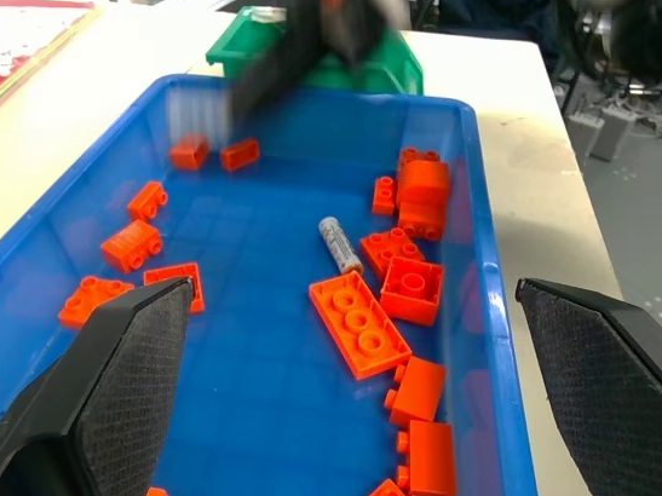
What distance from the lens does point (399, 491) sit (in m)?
0.19

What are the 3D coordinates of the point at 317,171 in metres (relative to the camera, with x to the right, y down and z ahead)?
(-0.010, -0.059, 0.365)

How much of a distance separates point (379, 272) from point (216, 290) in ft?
0.31

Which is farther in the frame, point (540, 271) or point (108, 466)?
point (540, 271)

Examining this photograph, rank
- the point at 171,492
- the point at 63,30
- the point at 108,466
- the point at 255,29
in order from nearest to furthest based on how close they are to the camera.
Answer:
the point at 108,466 < the point at 171,492 < the point at 255,29 < the point at 63,30

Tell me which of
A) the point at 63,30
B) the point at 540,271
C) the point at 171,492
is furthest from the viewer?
the point at 63,30

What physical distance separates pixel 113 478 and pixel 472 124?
1.026 feet

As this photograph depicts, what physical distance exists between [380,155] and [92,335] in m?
0.32

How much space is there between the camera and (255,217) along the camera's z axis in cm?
32.3

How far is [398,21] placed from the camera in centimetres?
23.7

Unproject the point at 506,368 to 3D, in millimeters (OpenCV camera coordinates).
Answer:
(66, 45, 179)

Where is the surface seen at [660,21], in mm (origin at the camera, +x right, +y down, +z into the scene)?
(157, -109, 231)

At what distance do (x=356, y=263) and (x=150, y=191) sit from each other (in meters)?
0.15

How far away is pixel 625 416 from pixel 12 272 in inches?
9.27

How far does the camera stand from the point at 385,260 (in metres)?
0.28

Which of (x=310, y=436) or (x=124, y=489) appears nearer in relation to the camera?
(x=124, y=489)

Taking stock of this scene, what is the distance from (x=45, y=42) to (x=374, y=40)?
19.09 inches

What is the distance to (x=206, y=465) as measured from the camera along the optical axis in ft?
0.65

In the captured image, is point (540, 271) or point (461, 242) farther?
point (540, 271)

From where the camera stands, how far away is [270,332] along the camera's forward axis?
0.25 metres

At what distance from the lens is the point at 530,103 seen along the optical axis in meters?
0.51

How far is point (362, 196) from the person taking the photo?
1.125ft

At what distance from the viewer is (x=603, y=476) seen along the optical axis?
2.86 inches
